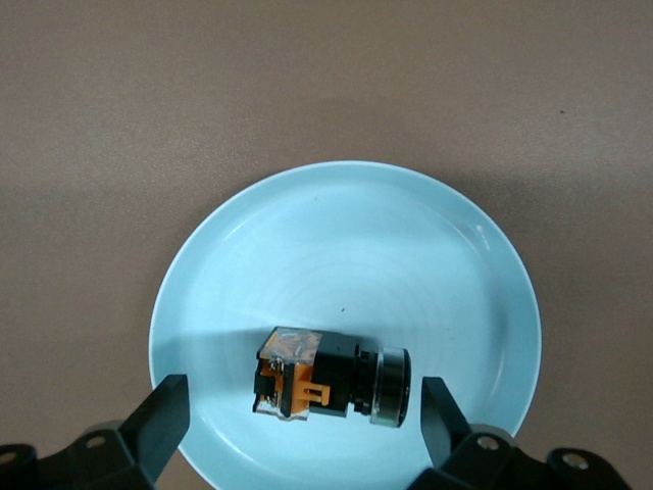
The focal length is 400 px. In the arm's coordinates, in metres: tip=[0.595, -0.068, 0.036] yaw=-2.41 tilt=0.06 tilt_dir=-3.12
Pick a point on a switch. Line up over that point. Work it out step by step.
Switch: at (327, 376)
Spot straight below the gripper: (305, 393)
Gap right in the picture ≈ 0.010 m
Gap up in the picture ≈ 0.008 m
Picture right, in the arm's axes = (cos(yaw), sin(yaw)) = (cos(-2.41), sin(-2.41)) = (-0.744, -0.668)
Picture up, in the arm's axes = (-sin(yaw), cos(yaw)) = (0.668, -0.744)
Move = gap right × picture right + gap up × picture up = 0.010 × (-0.744, -0.668) + 0.008 × (0.668, -0.744) = (-0.002, -0.013) m
Goal = tip + move = (0.595, -0.068) + (-0.002, -0.013) = (0.593, -0.081) m
Length of the move = √((-0.002)² + (-0.013)²) = 0.013 m
Lined up to begin with (within 0.02 m)? 0.013 < 0.02, so yes
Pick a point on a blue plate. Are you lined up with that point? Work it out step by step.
Blue plate: at (347, 245)
Spot straight below the gripper: (305, 393)
Gap right in the picture ≈ 0.022 m
Gap up in the picture ≈ 0.060 m
Picture right, in the arm's axes = (cos(yaw), sin(yaw)) = (cos(-2.41), sin(-2.41)) = (-0.744, -0.668)
Picture up, in the arm's axes = (-sin(yaw), cos(yaw)) = (0.668, -0.744)
Move = gap right × picture right + gap up × picture up = 0.022 × (-0.744, -0.668) + 0.060 × (0.668, -0.744) = (0.024, -0.059) m
Goal = tip + move = (0.595, -0.068) + (0.024, -0.059) = (0.619, -0.127) m
Length of the move = √(0.024² + (-0.059)²) = 0.064 m
Lined up (within 0.02 m)? 0.064 ≥ 0.02, so no
